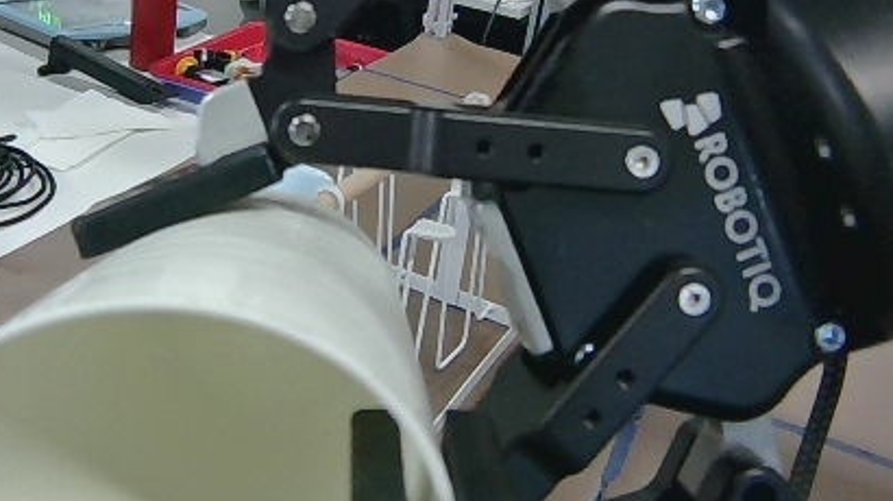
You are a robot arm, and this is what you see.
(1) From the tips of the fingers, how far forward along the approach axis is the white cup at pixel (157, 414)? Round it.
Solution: Around 2 cm.
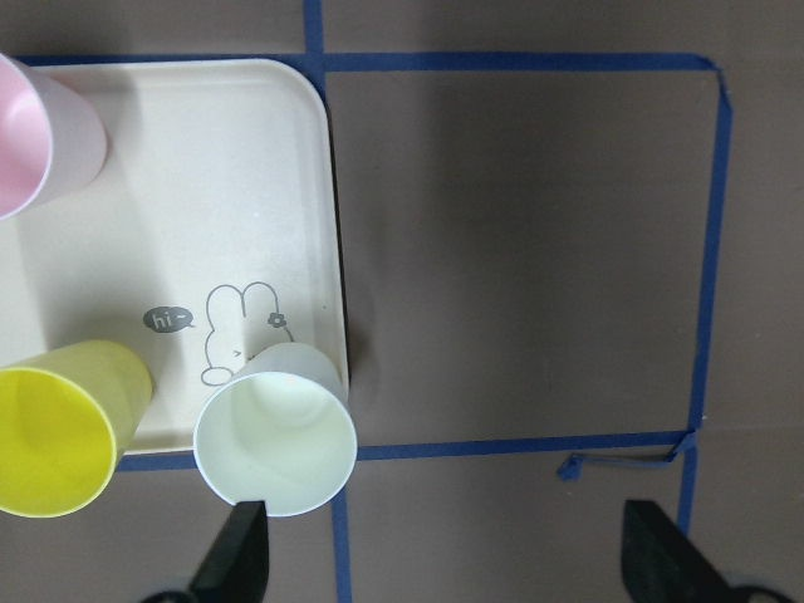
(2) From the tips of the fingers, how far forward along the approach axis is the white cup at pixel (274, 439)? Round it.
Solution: Around 16 cm.
